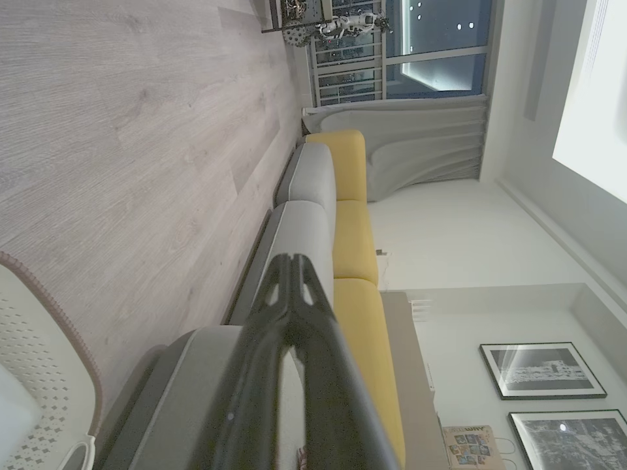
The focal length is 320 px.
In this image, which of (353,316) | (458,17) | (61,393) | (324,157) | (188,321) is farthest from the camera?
(458,17)

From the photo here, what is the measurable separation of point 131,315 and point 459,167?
387.6 centimetres

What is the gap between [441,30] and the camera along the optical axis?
3.30 metres

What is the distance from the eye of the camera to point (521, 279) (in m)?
2.50

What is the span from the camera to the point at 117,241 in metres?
0.67

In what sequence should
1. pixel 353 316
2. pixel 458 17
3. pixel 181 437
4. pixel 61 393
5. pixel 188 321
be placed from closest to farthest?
pixel 61 393 → pixel 181 437 → pixel 188 321 → pixel 353 316 → pixel 458 17

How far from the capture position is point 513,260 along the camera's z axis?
268.5cm

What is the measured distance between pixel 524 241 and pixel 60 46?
3.33m

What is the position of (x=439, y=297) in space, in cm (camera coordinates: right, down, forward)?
(95.5, 47.9, 249.9)

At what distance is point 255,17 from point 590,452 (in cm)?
310.6

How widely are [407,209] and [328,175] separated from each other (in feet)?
4.92

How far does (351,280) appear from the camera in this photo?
2171 mm

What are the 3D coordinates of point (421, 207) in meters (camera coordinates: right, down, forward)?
(1.164, -0.299, 3.513)

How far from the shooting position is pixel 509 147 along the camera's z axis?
369.0cm

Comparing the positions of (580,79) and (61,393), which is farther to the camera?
(580,79)

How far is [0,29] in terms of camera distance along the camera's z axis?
426 millimetres

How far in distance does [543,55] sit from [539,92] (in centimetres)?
34.2

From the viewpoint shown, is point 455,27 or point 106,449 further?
point 455,27

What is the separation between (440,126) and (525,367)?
8.239ft

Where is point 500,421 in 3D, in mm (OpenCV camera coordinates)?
(1093, 1093, 1908)

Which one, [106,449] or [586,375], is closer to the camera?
[106,449]

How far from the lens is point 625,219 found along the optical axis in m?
2.39

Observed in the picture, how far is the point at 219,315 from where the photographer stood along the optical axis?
1163 millimetres
